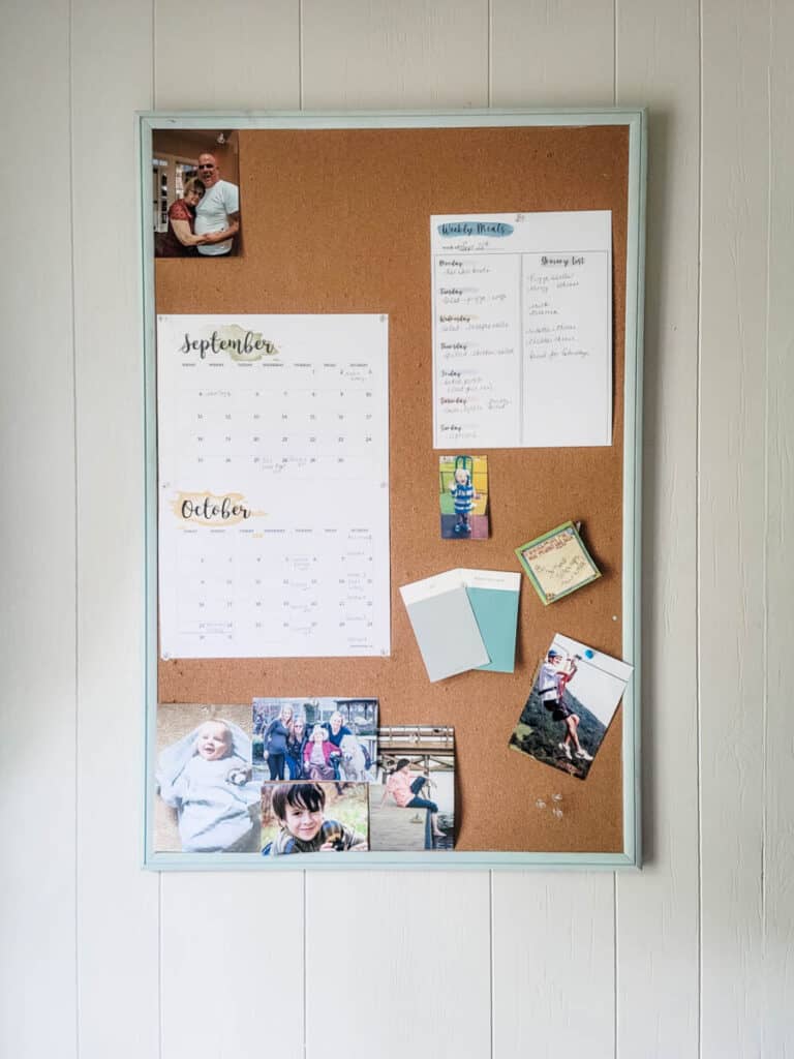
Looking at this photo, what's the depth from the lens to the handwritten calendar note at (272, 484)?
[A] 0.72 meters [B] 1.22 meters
B
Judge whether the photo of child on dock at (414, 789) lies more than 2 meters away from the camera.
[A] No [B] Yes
A
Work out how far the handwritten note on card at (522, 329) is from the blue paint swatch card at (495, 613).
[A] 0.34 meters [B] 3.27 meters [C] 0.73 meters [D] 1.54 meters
A
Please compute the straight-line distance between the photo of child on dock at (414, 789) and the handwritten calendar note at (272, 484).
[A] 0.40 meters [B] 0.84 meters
A
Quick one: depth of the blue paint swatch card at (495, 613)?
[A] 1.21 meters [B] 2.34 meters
A
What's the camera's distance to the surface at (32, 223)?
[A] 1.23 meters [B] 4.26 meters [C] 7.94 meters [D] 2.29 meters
A
